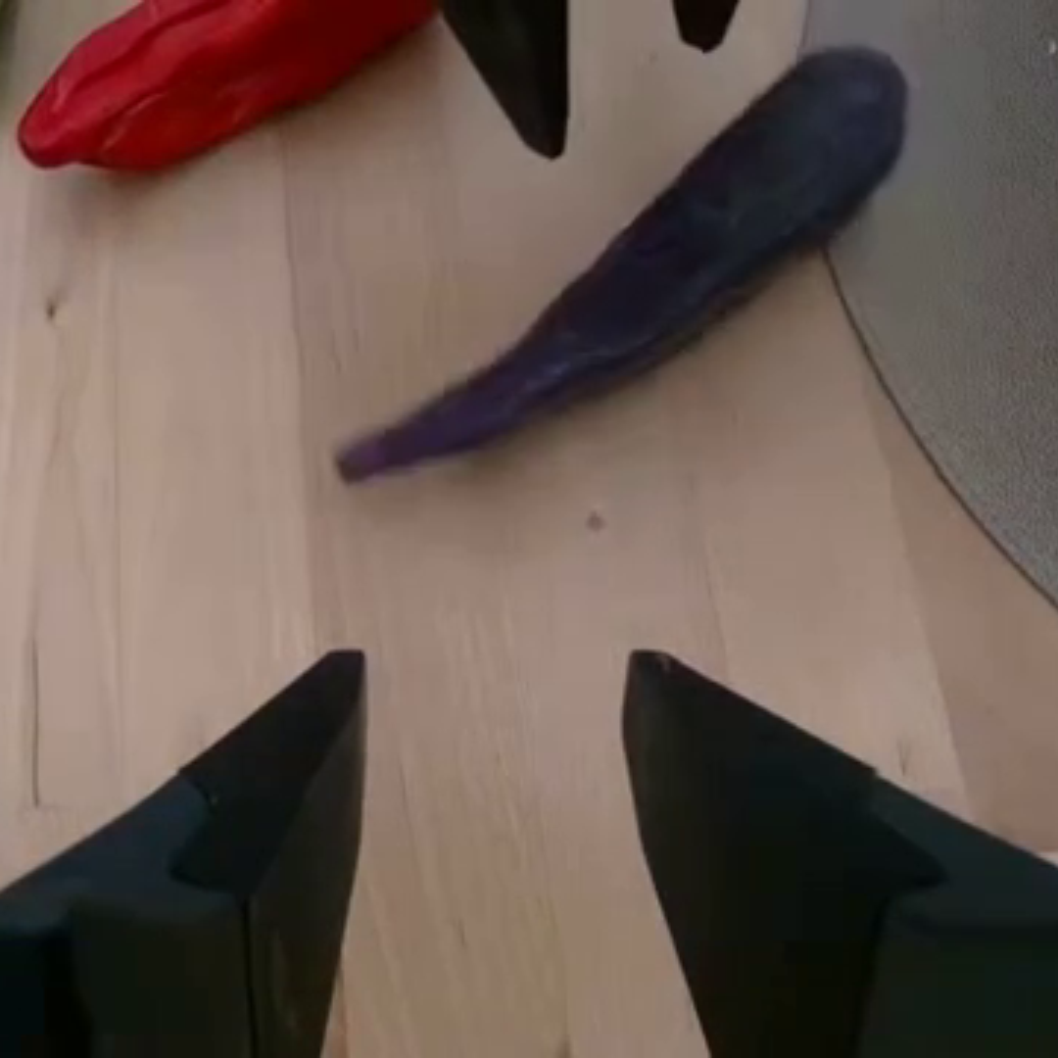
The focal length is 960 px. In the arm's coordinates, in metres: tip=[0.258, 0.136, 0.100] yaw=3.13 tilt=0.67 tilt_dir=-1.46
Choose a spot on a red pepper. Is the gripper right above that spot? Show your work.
Red pepper: at (189, 69)
Where the gripper would land: (509, 763)
Gap right in the picture ≈ -0.078 m
Gap up in the picture ≈ 0.172 m
Picture right, in the arm's axes = (cos(yaw), sin(yaw)) = (cos(3.13), sin(3.13)) = (-1.000, 0.012)
Picture up, in the arm's axes = (-sin(yaw), cos(yaw)) = (-0.012, -1.000)
Move = gap right × picture right + gap up × picture up = -0.078 × (-1.000, 0.012) + 0.172 × (-0.012, -1.000) = (0.076, -0.173) m
New position = tip + move = (0.258, 0.136) + (0.076, -0.173) = (0.334, -0.037) m
Distance to move = √(0.076² + (-0.173)²) = 0.189 m
Lined up (within 0.02 m)? 0.189 ≥ 0.02, so no
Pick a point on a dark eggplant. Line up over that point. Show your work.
Dark eggplant: at (789, 171)
Where the gripper would land: (509, 763)
Gap right in the picture ≈ 0.073 m
Gap up in the picture ≈ 0.144 m
Picture right, in the arm's axes = (cos(yaw), sin(yaw)) = (cos(3.13), sin(3.13)) = (-1.000, 0.012)
Picture up, in the arm's axes = (-sin(yaw), cos(yaw)) = (-0.012, -1.000)
Move = gap right × picture right + gap up × picture up = 0.073 × (-1.000, 0.012) + 0.144 × (-0.012, -1.000) = (-0.075, -0.143) m
New position = tip + move = (0.258, 0.136) + (-0.075, -0.143) = (0.183, -0.007) m
Distance to move = √((-0.075)² + (-0.143)²) = 0.161 m
Already lined up (within 0.02 m)? 0.161 ≥ 0.02, so no
